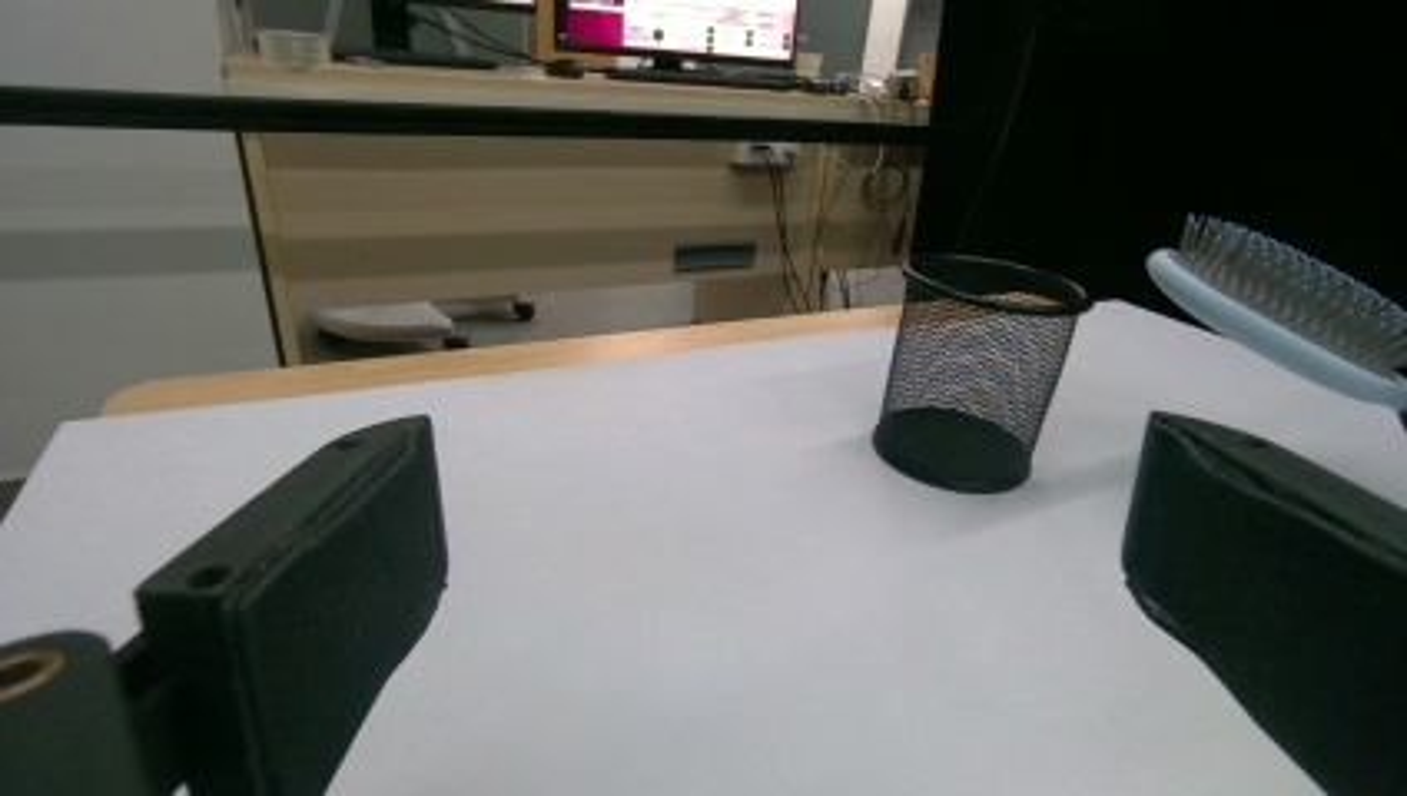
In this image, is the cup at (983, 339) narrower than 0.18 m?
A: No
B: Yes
B: Yes
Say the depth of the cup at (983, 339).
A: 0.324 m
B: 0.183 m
A: 0.324 m
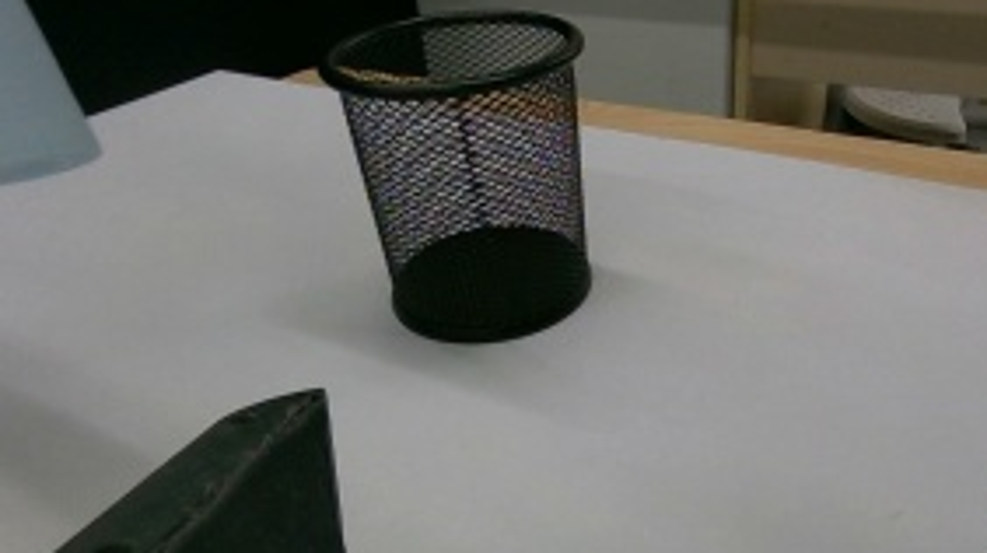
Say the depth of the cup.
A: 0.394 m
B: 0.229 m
B: 0.229 m
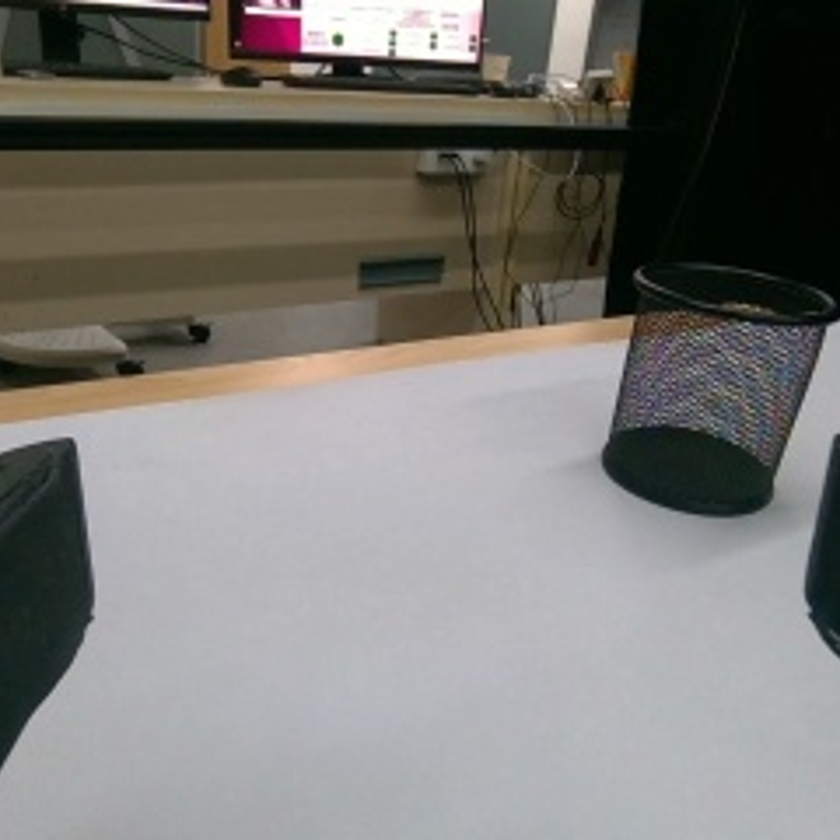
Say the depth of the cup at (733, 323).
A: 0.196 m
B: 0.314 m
B: 0.314 m
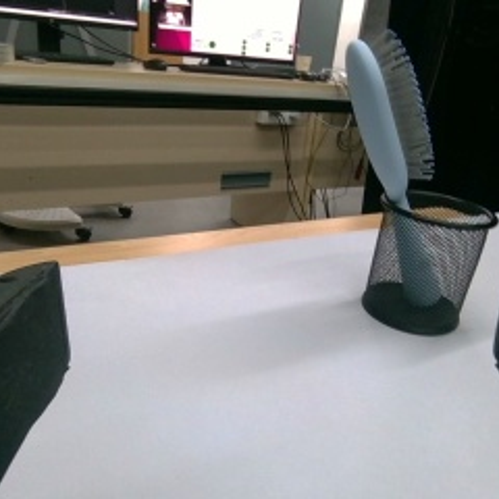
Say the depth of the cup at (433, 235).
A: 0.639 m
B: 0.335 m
B: 0.335 m
